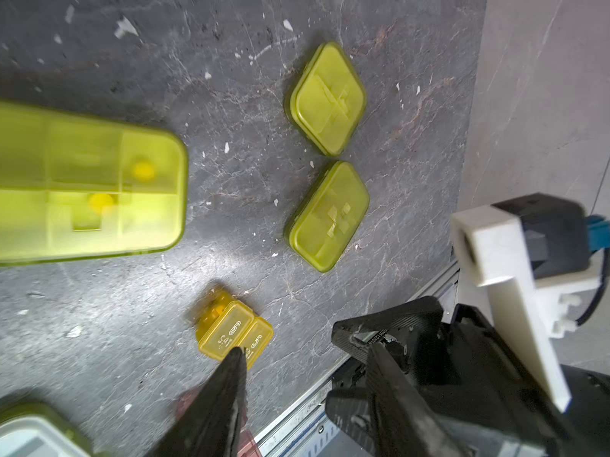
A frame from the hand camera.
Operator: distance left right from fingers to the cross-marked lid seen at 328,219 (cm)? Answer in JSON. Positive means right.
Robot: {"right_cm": 2}
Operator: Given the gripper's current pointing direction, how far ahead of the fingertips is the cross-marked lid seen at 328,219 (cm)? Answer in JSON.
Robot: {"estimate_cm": 16}
